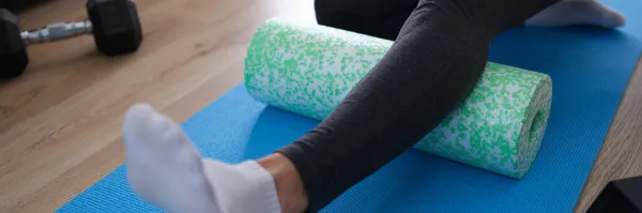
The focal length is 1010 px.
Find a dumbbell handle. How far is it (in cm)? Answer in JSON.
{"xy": [57, 32], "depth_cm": 170.6}
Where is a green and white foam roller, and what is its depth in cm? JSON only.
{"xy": [350, 57], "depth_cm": 140.6}
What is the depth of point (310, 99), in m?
1.431
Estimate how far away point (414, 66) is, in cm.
122.6
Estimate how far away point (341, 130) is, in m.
1.150
